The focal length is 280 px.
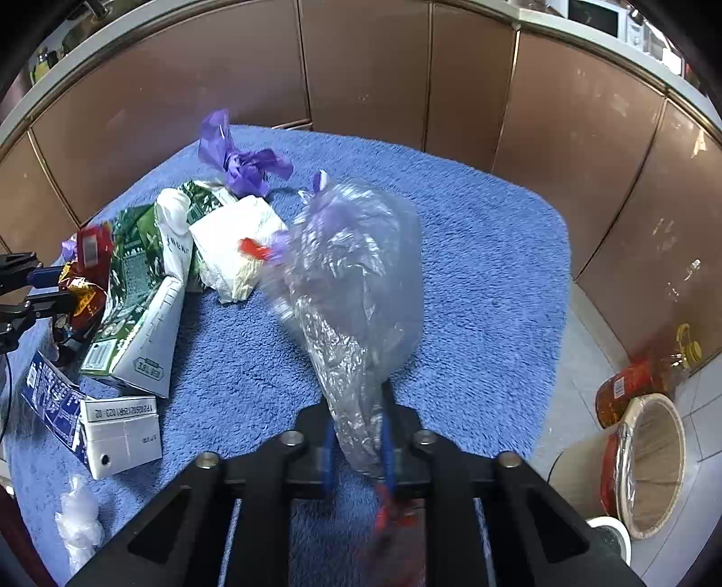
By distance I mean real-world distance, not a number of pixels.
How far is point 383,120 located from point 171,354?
650 millimetres

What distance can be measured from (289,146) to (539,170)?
724mm

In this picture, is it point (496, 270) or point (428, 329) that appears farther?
point (496, 270)

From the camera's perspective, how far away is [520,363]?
133mm

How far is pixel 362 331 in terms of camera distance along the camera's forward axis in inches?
3.85

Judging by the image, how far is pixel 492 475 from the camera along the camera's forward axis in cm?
6.4

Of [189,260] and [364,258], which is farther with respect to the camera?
[189,260]

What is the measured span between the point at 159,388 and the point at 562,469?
0.701m

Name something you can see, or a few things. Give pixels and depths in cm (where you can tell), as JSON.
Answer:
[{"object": "clear plastic bag", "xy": [357, 289]}, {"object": "tiled floor", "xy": [587, 343], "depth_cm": 62.2}, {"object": "oil bottle", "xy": [641, 379]}, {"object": "basket", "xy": [654, 461]}]

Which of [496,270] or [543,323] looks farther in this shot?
[496,270]

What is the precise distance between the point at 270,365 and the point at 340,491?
7.3 centimetres

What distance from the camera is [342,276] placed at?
0.330ft

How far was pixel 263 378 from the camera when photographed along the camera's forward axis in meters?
0.136

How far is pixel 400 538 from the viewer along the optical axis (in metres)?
0.091

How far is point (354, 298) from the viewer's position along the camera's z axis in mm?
99

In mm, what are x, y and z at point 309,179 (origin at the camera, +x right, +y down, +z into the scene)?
(-45, -128, 242)

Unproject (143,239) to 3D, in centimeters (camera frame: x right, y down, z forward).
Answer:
(-12.5, -4.3, 12.3)

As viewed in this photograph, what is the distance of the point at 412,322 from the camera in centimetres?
11.2
